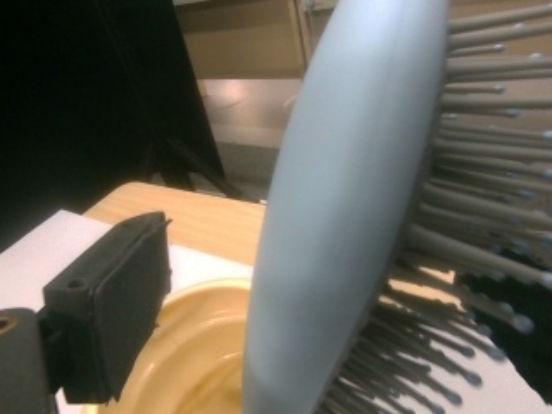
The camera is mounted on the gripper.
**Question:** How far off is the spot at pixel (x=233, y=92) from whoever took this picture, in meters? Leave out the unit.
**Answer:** 2.54

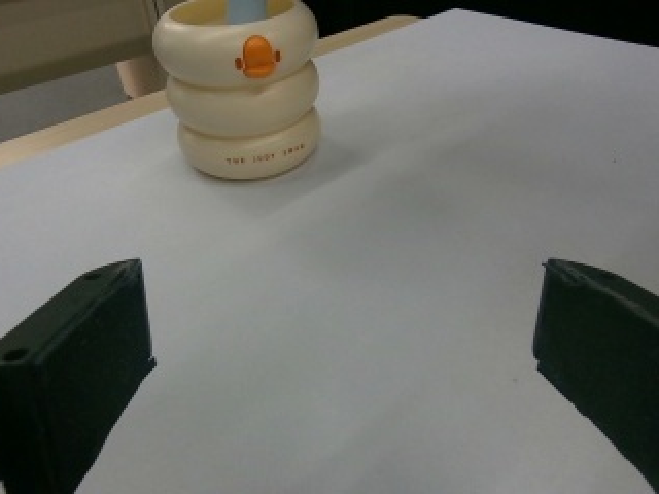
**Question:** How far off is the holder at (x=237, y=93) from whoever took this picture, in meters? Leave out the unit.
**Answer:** 0.26

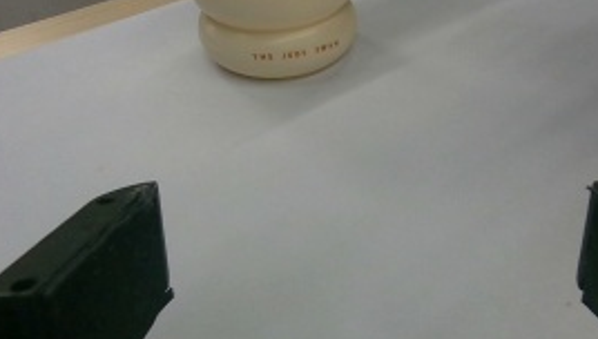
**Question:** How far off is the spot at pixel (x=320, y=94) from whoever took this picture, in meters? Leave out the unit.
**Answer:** 0.29

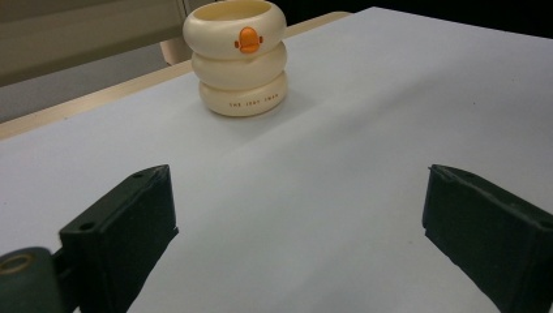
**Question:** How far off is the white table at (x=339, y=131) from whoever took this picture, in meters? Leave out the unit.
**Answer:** 0.29

